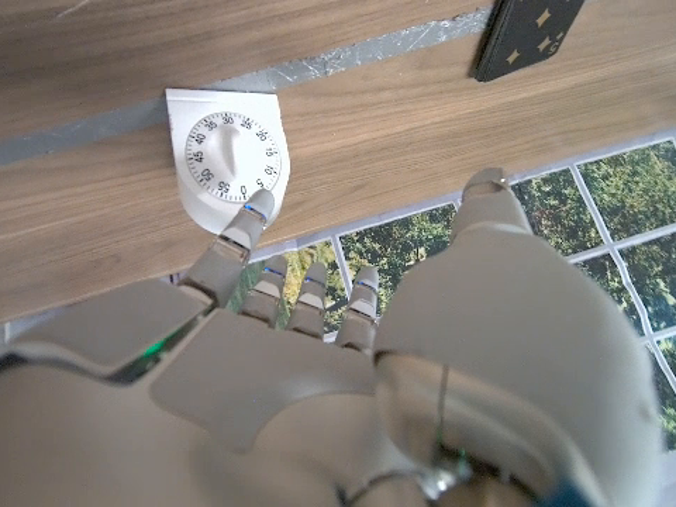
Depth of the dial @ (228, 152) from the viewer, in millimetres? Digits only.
214
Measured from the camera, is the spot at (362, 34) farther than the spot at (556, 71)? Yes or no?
No.
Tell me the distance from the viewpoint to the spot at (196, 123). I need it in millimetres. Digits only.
216
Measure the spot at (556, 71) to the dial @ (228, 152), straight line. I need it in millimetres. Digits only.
334
